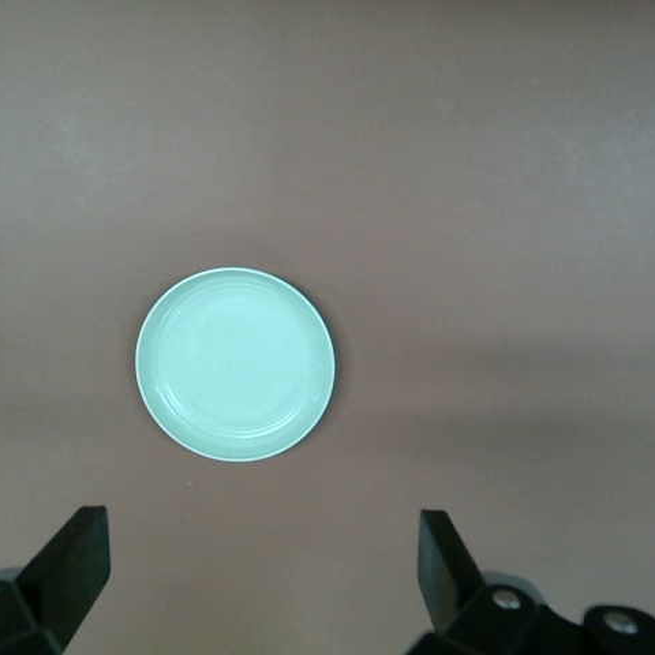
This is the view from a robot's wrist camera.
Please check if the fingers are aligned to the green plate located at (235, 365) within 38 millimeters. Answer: No
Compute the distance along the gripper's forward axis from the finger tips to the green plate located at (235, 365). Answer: 38.2 centimeters
